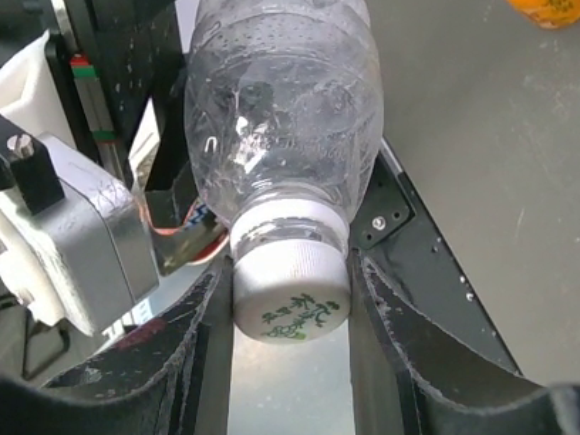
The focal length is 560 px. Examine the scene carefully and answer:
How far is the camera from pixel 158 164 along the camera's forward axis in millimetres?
205

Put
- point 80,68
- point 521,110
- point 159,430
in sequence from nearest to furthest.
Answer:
1. point 159,430
2. point 80,68
3. point 521,110

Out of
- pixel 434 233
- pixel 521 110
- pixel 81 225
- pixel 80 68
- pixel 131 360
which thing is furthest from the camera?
pixel 434 233

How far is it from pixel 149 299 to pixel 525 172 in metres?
0.59

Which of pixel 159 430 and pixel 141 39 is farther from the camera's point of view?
pixel 141 39

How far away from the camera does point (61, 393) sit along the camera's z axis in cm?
6.4

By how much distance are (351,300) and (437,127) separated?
0.46 metres

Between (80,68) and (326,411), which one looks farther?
(326,411)

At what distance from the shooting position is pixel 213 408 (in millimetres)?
88

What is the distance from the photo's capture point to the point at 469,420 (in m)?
0.04

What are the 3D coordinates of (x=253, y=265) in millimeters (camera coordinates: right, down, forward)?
(-8, 11, 131)

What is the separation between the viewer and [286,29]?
0.567 ft

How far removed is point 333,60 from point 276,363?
21.77 inches

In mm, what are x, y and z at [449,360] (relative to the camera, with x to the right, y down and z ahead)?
(23, 20, 80)

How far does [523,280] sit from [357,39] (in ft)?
1.22

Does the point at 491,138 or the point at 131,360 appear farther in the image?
the point at 491,138

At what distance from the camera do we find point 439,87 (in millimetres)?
551

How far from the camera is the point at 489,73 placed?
0.52 m

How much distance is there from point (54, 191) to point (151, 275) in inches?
1.38

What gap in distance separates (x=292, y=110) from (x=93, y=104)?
0.200 ft

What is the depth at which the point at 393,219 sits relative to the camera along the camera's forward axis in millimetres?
568

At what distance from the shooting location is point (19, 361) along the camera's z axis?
3.00 metres

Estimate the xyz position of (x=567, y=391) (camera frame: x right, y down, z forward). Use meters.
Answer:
(0.017, 0.011, 0.034)
